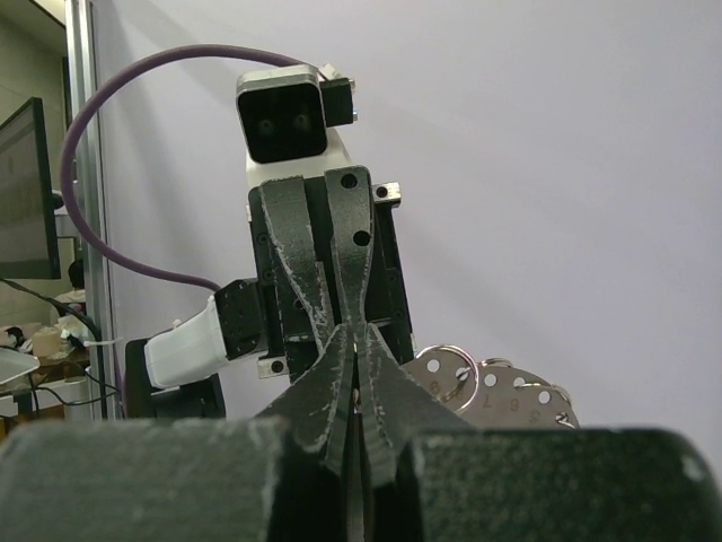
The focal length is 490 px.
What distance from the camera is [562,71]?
734mm

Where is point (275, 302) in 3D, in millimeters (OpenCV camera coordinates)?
(-43, 16, 244)

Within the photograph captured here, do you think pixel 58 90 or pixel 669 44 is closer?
pixel 669 44

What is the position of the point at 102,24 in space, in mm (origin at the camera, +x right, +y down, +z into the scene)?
(-377, -359, 706)

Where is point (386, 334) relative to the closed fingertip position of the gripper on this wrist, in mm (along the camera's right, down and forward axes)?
(13, 12, 89)

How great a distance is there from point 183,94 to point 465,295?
52.1 centimetres

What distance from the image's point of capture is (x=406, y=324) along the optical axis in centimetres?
24.3

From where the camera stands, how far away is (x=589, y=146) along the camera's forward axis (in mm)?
745

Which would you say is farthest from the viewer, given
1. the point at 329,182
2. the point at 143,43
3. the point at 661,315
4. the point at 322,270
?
the point at 661,315

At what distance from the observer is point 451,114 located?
736 mm

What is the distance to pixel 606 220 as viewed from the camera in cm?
75.7

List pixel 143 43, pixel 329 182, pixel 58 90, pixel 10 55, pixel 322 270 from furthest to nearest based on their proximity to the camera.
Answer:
pixel 58 90 > pixel 10 55 > pixel 143 43 > pixel 329 182 > pixel 322 270

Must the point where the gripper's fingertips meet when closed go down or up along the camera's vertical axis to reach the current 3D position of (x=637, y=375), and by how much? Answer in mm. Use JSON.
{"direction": "down", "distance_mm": 150}

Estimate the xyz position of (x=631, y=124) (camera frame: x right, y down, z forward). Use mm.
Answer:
(415, -224, 743)

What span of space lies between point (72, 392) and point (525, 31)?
0.85 m

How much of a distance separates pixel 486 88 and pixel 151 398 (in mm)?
621

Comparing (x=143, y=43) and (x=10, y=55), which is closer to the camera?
(x=143, y=43)

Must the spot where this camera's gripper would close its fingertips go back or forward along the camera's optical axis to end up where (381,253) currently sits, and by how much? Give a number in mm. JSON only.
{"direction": "forward", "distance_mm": 90}

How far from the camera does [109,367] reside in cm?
71.7

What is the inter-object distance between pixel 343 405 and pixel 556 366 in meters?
0.77

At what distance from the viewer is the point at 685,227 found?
0.76 metres

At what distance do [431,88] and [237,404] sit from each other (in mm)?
571

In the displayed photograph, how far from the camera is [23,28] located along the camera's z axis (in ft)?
11.53

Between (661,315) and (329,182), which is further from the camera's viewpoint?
(661,315)

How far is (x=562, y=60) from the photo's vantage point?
732 millimetres

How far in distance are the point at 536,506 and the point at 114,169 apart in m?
0.81

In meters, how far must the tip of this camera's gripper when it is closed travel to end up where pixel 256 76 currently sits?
0.15
